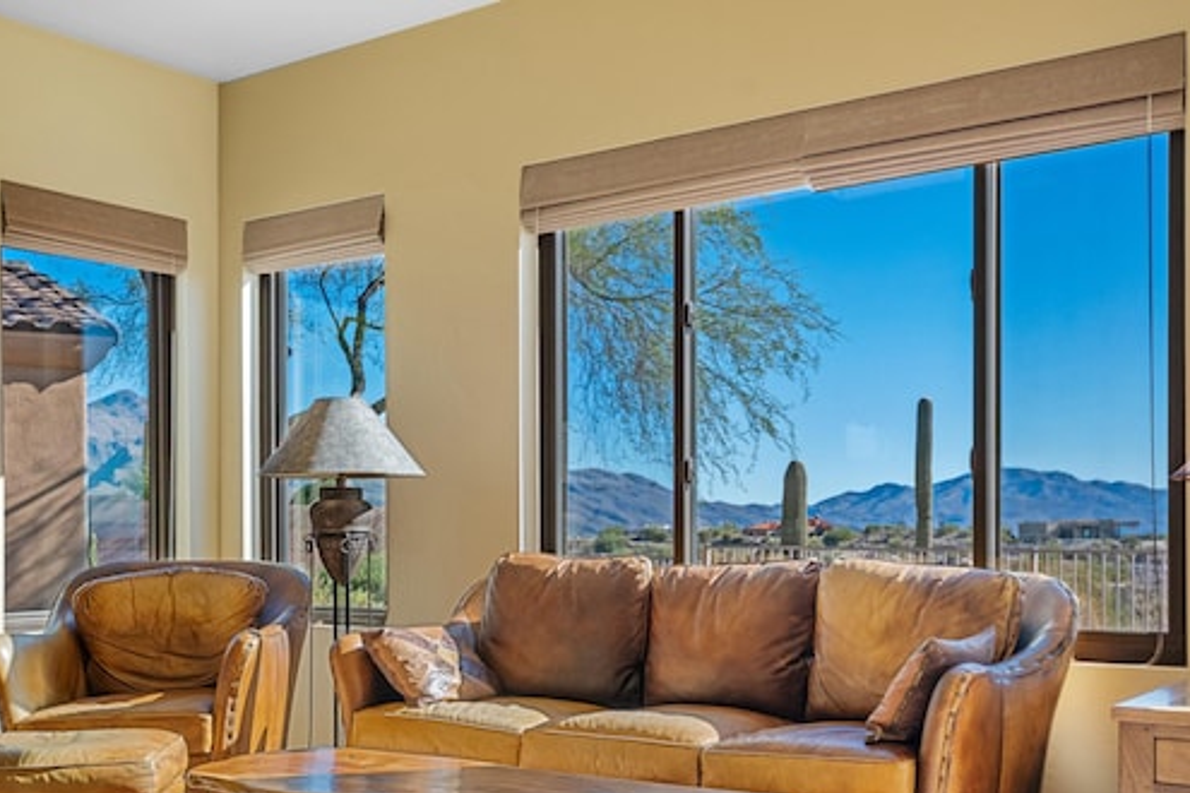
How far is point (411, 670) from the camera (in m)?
4.355
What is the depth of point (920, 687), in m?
3.447
